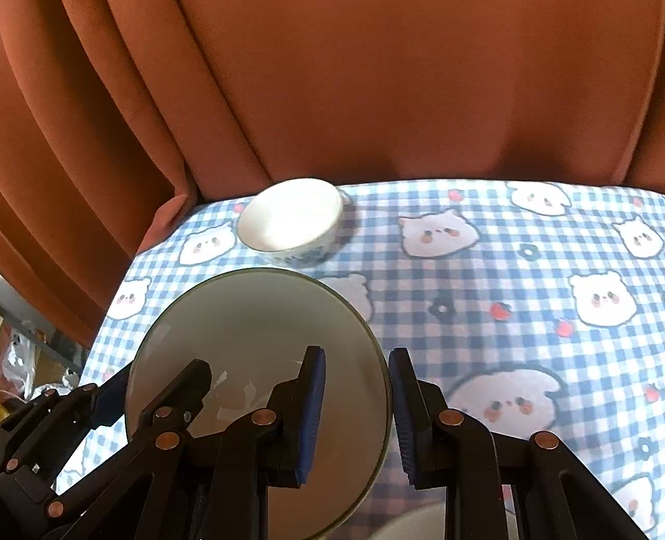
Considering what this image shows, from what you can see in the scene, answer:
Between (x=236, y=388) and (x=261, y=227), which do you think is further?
(x=261, y=227)

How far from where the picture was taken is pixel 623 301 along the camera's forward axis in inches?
10.21

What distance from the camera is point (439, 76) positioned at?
314 millimetres

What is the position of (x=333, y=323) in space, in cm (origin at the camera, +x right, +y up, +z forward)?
(0.0, -2.2, 12.9)

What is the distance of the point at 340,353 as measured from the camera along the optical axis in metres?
0.127

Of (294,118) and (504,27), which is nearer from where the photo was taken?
(504,27)

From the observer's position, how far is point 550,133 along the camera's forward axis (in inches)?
13.19

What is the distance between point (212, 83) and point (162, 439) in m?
0.404

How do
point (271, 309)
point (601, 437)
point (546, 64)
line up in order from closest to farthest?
1. point (271, 309)
2. point (601, 437)
3. point (546, 64)

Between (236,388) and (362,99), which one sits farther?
(362,99)

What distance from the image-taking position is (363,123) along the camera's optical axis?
1.269 ft

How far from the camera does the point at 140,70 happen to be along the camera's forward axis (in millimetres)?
292

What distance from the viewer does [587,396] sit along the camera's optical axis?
0.215 m

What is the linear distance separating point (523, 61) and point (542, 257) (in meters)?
0.246

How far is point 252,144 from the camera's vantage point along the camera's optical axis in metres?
0.428

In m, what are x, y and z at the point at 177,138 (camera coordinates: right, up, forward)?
(-0.226, 0.190, 0.390)

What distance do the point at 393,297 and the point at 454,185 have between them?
207 mm

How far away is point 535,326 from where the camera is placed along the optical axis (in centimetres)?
27.7

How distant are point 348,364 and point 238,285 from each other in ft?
0.206

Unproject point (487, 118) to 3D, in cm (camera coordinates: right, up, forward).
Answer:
(20.0, 20.3, 34.7)

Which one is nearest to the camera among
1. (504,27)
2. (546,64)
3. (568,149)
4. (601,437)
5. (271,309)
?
(271,309)

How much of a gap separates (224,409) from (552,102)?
47.5 cm

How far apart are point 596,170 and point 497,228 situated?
8.90 inches
